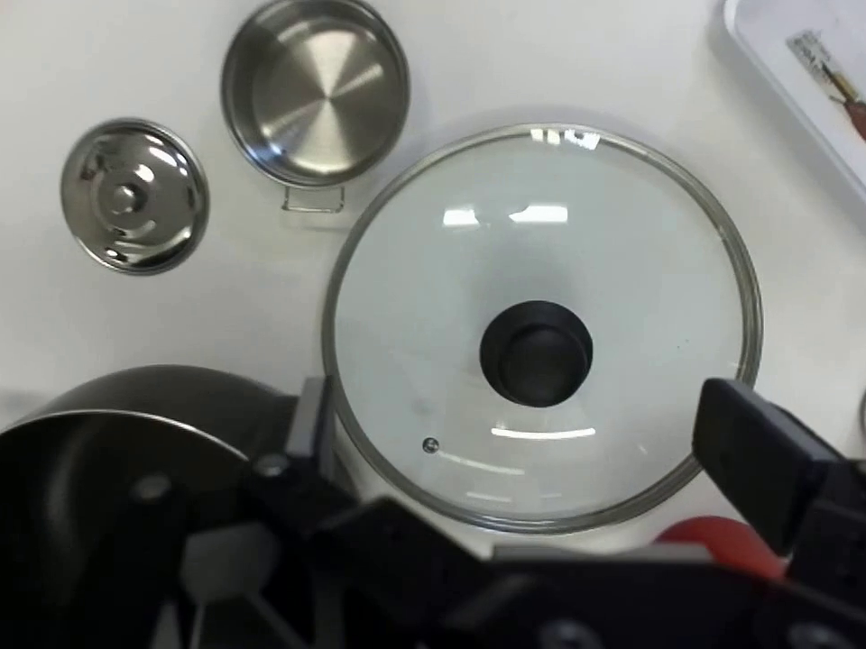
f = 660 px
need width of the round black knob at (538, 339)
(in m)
about 0.067 metres
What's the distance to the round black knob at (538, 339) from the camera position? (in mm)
about 366 millimetres
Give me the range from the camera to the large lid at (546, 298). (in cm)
about 39.6 centimetres
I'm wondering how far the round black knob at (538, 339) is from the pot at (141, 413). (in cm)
about 21.1 centimetres
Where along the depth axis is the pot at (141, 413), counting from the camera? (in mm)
about 324 millimetres
